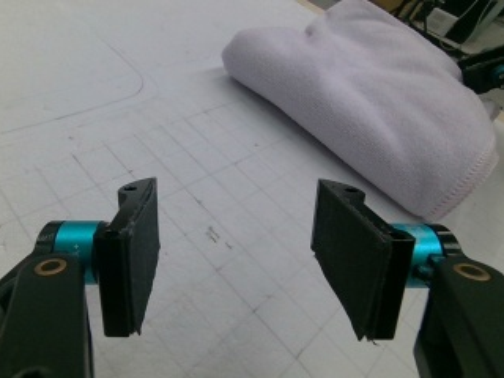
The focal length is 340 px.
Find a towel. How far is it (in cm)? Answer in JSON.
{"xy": [359, 79], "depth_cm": 23.7}
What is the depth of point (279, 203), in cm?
19.7
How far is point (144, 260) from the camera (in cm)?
8.3
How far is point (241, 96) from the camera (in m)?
0.266
